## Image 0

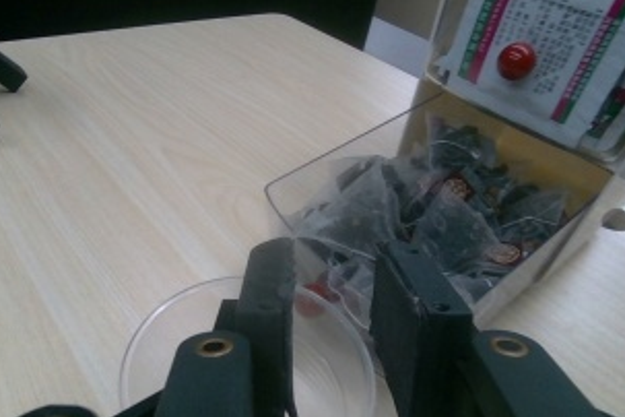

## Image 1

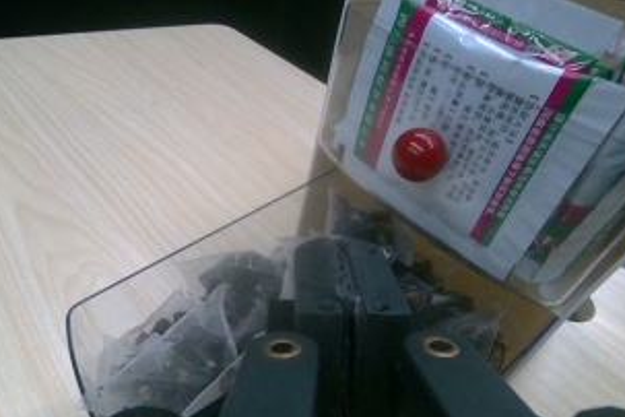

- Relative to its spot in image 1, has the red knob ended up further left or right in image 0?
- right
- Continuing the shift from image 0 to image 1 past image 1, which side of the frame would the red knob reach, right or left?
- left
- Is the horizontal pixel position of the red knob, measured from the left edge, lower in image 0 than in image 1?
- no
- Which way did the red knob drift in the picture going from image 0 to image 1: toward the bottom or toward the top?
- toward the bottom
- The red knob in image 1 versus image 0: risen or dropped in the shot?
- dropped
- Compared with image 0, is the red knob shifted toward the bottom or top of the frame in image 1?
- bottom
